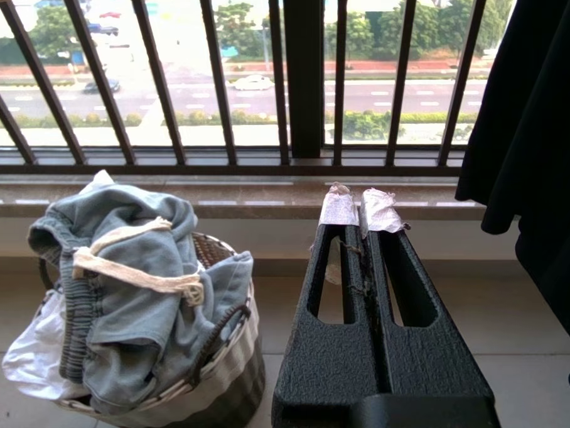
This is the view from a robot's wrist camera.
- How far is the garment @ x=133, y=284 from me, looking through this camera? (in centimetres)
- roughly 63.3cm
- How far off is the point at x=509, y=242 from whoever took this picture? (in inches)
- roughly 40.6in
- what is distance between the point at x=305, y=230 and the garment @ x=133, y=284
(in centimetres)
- roughly 51.6cm
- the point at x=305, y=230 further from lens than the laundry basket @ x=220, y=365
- yes
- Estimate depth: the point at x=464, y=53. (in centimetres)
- roughly 78.1cm
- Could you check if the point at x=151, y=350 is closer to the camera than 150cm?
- yes
